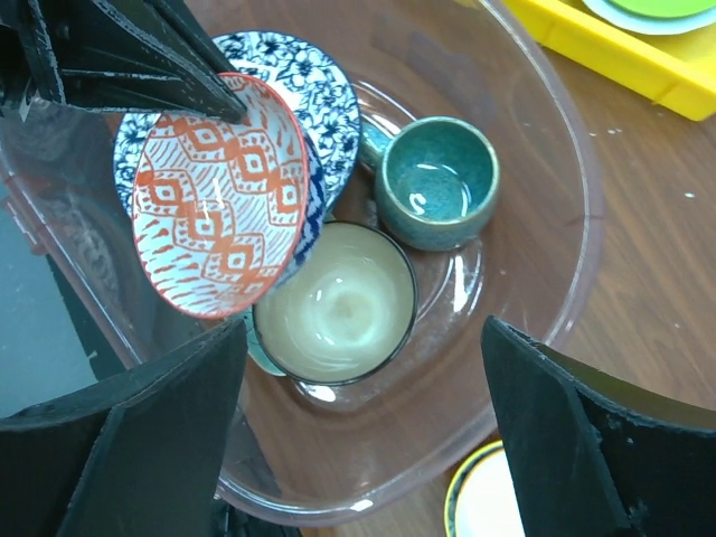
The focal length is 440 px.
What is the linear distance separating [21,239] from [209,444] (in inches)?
18.33

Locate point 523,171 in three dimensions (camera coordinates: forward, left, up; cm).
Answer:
(33.3, -11.8, 7.9)

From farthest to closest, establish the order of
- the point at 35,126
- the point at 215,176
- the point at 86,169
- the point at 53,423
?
the point at 86,169 > the point at 35,126 > the point at 215,176 > the point at 53,423

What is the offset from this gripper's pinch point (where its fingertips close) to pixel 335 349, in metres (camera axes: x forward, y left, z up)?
(0.215, 0.025, -0.043)

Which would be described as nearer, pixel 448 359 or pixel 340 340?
pixel 340 340

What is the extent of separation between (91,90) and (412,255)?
293 mm

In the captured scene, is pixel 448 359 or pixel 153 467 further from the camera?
pixel 448 359

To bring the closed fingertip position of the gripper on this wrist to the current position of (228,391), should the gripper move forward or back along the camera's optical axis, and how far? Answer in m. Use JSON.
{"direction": "back", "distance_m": 0.019}

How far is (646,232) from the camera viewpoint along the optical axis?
0.418 meters

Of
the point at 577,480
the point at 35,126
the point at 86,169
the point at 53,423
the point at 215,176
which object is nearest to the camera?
the point at 53,423

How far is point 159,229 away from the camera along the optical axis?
243mm

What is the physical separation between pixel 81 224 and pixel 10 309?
163mm

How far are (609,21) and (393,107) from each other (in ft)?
0.712

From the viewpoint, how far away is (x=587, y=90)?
0.440 metres

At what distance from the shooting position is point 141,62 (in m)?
0.191

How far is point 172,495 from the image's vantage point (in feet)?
0.308

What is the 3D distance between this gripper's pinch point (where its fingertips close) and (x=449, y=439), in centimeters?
13.8

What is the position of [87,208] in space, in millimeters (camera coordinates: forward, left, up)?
(373, 239, 57)

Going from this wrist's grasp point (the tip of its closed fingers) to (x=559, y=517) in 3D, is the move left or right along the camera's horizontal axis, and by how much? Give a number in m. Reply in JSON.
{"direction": "right", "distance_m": 0.041}

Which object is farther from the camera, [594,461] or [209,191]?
[209,191]

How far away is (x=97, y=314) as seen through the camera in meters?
0.277

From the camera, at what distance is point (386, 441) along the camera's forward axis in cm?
40.7

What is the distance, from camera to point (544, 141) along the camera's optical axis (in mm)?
298

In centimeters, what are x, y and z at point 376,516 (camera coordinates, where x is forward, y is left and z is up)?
(39.9, -0.9, -22.0)

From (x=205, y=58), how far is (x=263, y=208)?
0.271 feet

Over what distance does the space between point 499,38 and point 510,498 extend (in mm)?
348

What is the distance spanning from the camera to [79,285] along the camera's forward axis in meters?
0.283
